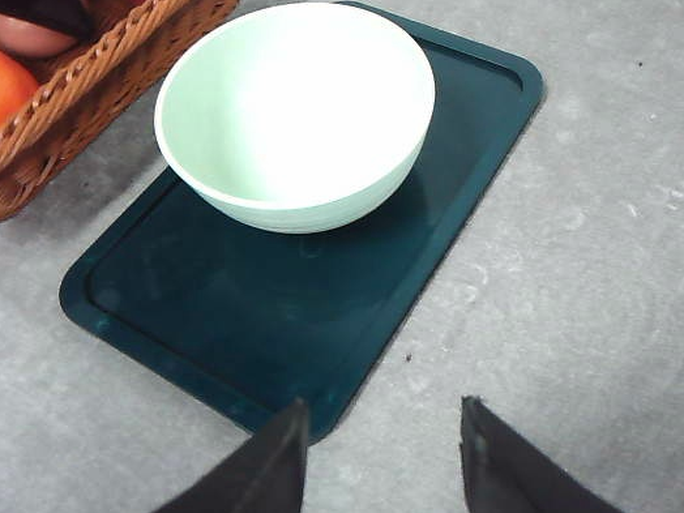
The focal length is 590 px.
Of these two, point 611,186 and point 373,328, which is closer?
point 373,328

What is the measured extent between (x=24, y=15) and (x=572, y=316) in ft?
1.102

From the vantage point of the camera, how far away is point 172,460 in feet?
0.875

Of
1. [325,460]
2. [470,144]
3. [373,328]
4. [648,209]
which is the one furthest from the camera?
[470,144]

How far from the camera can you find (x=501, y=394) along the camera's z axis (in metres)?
0.265

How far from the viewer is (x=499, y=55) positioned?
0.365 metres

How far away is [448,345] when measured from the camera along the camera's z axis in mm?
280

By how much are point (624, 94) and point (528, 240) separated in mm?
122

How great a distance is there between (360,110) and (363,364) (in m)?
0.144

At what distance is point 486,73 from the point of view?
364 millimetres

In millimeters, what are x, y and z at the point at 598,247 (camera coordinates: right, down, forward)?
(132, -5, 298)

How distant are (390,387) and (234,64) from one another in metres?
0.188

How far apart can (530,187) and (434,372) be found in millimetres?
121

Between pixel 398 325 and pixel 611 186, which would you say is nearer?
pixel 398 325

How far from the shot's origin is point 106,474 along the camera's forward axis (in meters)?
0.267

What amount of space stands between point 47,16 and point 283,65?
140mm

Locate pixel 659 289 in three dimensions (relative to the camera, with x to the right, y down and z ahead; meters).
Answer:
(0.156, 0.016, 0.282)

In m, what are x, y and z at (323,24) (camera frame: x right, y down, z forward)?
(-0.010, -0.124, 0.324)

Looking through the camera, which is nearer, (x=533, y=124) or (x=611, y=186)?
(x=611, y=186)

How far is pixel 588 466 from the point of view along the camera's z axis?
244mm

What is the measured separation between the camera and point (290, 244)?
1.038ft

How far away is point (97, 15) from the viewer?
42.4 centimetres

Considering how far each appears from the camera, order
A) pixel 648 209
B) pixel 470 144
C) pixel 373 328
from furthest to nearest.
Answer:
pixel 470 144
pixel 648 209
pixel 373 328
